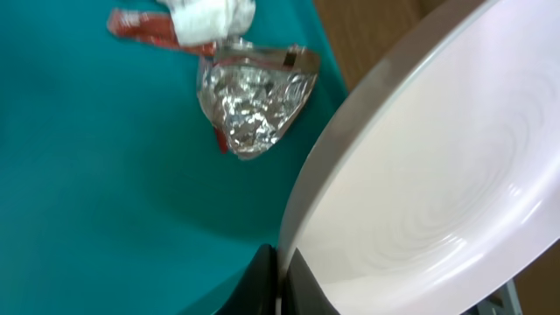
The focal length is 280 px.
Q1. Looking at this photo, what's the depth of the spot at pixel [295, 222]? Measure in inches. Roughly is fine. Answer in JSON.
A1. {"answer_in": 3}

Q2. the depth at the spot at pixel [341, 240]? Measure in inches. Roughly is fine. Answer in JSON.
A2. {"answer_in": 5}

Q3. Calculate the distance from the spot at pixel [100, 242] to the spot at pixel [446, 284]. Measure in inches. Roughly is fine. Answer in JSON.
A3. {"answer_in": 10}

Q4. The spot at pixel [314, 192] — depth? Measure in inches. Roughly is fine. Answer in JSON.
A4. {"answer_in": 3}

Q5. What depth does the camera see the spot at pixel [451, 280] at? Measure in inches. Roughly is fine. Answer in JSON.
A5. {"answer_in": 6}

